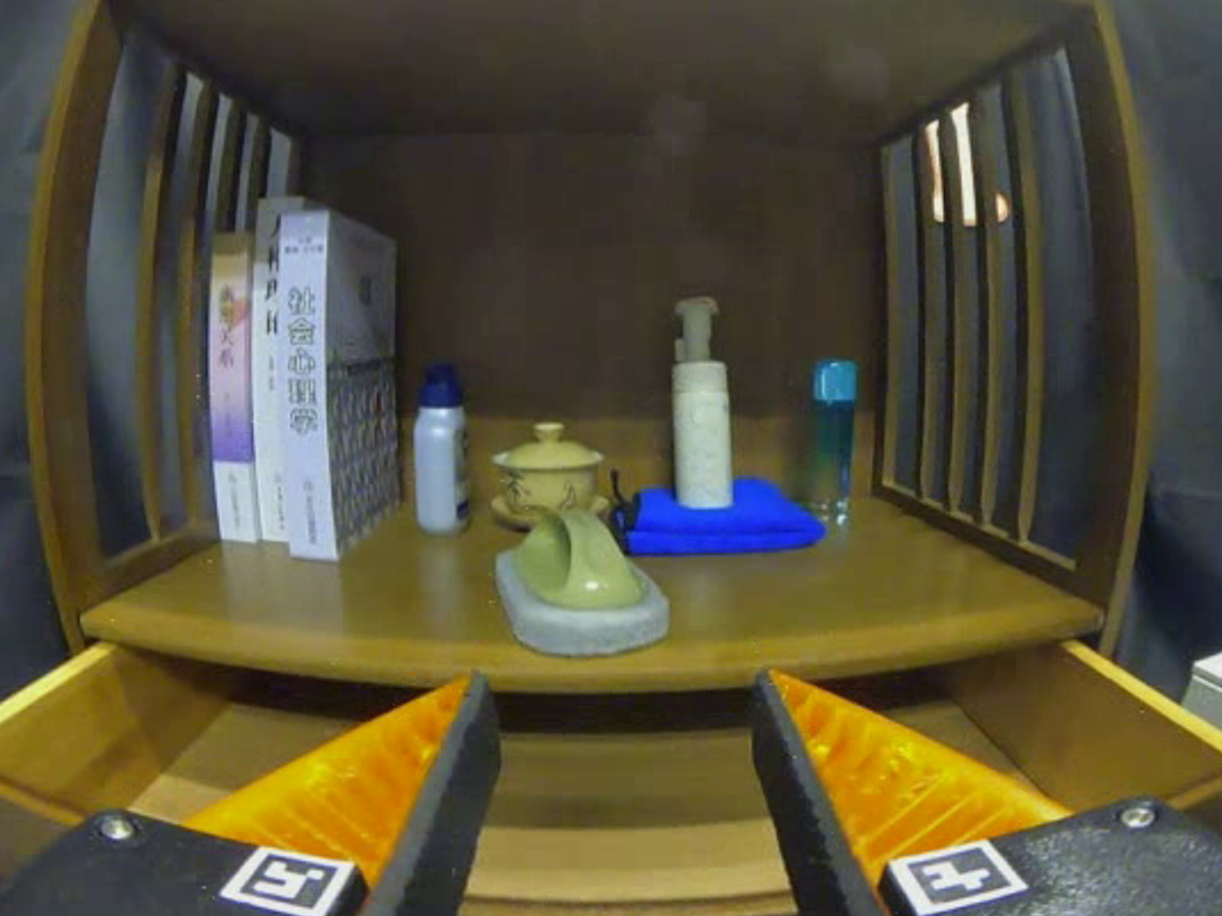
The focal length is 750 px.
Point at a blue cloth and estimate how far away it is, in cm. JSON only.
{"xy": [766, 524], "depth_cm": 49.4}
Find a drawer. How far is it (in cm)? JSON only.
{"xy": [624, 882], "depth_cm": 26.4}
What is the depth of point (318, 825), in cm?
8.4
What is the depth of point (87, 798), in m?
0.229
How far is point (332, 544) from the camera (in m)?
0.440
